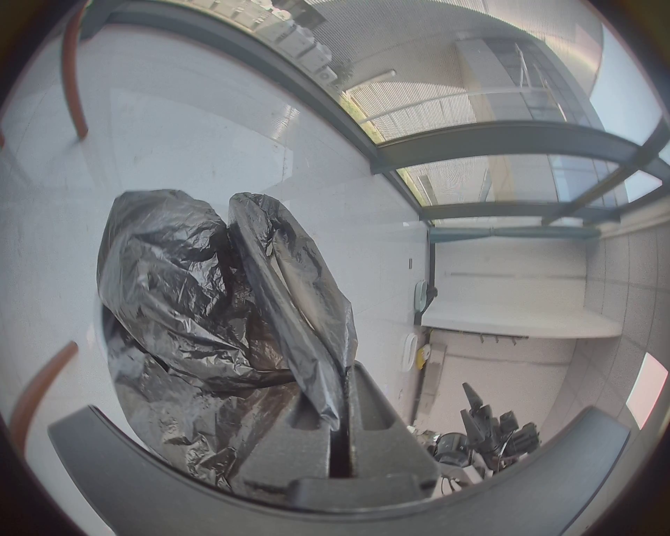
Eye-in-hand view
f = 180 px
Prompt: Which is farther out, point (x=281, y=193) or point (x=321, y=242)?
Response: point (x=321, y=242)

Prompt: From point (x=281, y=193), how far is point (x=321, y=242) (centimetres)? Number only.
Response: 26.7

